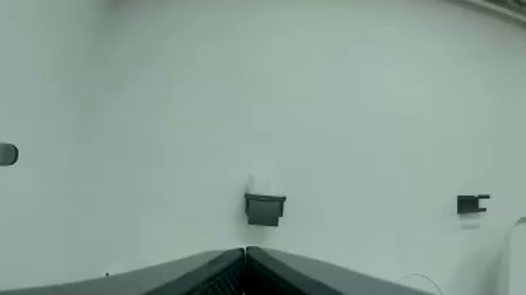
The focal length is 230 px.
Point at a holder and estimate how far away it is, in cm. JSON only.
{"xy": [263, 205], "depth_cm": 109.4}
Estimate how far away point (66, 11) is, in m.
1.126
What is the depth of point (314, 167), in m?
1.211
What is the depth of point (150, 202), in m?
1.225
